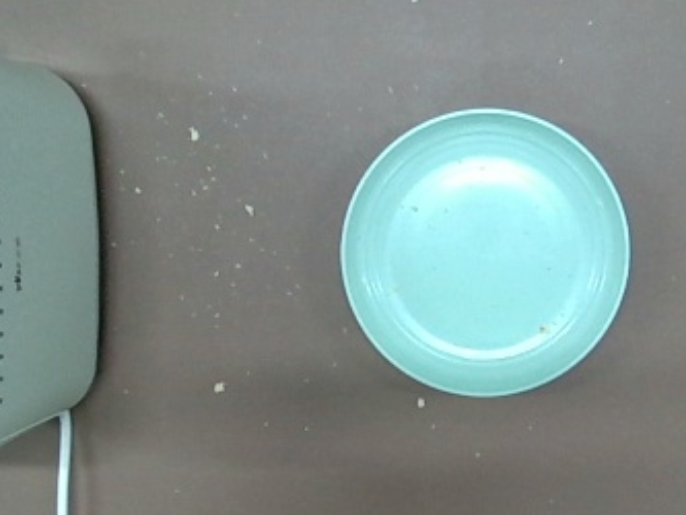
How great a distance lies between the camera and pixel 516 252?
55.8 cm

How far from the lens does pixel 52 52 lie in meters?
0.600

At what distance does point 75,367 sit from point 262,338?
0.425ft

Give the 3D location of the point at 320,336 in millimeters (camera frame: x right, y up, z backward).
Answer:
(-16, -59, -589)

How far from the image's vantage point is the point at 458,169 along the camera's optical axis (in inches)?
21.98

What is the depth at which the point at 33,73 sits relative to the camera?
0.543 metres

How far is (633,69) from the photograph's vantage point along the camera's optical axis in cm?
54.2

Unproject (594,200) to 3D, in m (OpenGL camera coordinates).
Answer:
(0.172, 0.039, -0.537)

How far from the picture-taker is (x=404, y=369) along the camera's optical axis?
56.5cm

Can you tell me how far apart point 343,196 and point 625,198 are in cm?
19.9

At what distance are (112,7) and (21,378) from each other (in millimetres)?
267

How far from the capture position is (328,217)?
581 mm

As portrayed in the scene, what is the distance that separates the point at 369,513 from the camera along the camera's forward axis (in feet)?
1.950

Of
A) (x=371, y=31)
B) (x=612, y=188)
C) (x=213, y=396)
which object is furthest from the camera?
(x=213, y=396)

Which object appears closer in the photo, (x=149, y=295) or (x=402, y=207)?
(x=402, y=207)

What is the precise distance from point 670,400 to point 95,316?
1.384 feet

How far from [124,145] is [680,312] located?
1.366 feet

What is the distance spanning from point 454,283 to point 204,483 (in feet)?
0.803

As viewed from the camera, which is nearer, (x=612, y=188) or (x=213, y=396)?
(x=612, y=188)

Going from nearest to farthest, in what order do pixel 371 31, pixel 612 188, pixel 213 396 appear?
pixel 612 188, pixel 371 31, pixel 213 396

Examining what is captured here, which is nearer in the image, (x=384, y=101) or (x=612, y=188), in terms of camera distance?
(x=612, y=188)

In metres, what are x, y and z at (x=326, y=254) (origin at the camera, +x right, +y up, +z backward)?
(-0.011, 0.001, -0.584)

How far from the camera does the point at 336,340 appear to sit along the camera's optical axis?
23.14 inches
